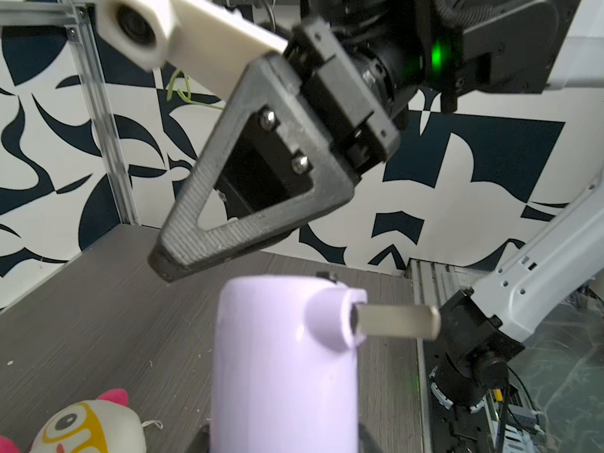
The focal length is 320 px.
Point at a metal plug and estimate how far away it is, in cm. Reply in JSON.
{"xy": [398, 321], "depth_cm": 6.3}
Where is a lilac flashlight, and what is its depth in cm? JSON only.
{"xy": [282, 408], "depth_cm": 6.6}
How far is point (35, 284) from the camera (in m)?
0.650
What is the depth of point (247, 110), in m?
0.128
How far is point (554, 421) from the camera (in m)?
0.429
